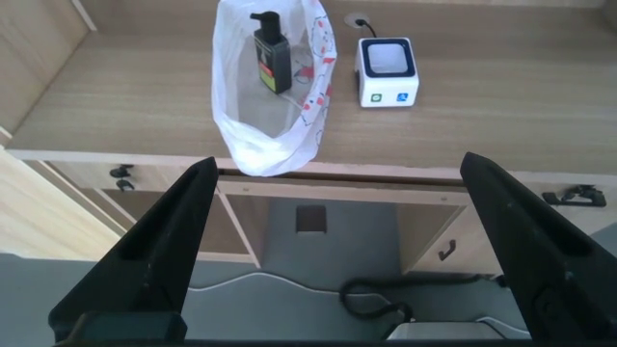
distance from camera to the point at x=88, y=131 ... 53 centimeters.
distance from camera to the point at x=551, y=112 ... 56 centimeters.
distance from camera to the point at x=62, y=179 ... 64 centimeters.
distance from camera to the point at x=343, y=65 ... 62 centimeters.
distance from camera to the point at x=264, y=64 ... 54 centimeters.
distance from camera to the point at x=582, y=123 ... 55 centimeters.
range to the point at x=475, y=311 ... 106 centimeters.
